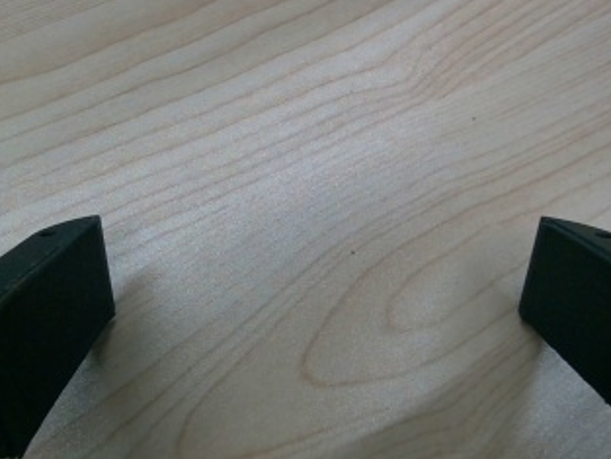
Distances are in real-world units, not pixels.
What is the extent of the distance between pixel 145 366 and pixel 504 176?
0.394ft

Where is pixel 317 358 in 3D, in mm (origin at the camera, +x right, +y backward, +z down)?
(3, -110, 33)

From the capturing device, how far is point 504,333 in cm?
11.7

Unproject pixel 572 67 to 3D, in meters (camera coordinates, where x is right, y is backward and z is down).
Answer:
(0.096, -0.158, -0.058)

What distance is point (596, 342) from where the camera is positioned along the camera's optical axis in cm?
7.8

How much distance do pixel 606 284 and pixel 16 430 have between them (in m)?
0.098

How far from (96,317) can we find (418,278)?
84 millimetres

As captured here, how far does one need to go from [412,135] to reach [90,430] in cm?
12.5

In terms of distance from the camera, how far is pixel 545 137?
0.143m

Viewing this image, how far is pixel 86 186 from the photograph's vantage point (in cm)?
12.7

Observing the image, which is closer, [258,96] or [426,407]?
[426,407]

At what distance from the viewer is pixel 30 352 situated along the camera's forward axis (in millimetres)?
64

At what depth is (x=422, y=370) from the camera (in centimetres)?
11.1

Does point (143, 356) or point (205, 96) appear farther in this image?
point (205, 96)

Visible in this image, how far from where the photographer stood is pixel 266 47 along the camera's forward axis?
0.150 meters

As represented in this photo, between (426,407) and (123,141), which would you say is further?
(123,141)

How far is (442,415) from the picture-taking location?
0.107 metres

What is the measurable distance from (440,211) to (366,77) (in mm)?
54

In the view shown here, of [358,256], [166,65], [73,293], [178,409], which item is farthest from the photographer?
[166,65]

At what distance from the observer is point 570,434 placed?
0.351 feet

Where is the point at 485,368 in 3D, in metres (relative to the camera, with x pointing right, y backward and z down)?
(0.047, -0.112, 0.036)

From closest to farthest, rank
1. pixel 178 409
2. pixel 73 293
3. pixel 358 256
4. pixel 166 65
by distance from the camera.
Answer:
pixel 73 293 < pixel 178 409 < pixel 358 256 < pixel 166 65

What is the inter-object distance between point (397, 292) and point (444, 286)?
0.014 metres
